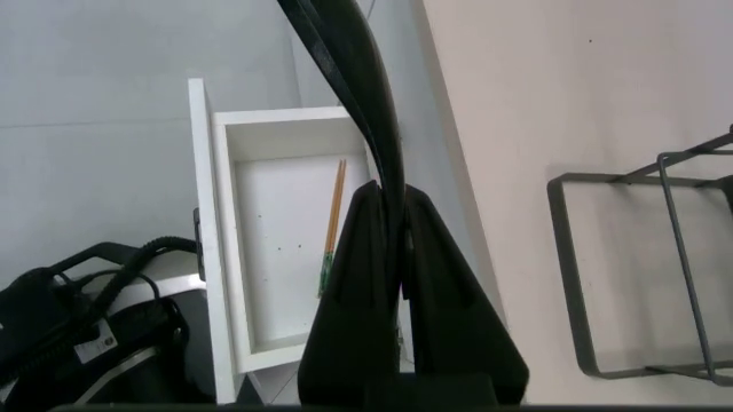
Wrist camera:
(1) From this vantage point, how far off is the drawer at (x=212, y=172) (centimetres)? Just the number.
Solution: 44.0
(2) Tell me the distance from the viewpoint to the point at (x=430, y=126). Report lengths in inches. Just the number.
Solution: 11.6
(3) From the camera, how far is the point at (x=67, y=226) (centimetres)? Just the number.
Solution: 85.6
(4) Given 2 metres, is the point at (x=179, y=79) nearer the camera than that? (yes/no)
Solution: Yes.
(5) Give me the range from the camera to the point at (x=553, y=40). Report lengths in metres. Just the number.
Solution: 0.269
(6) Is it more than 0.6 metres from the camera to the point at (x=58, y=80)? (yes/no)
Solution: Yes.
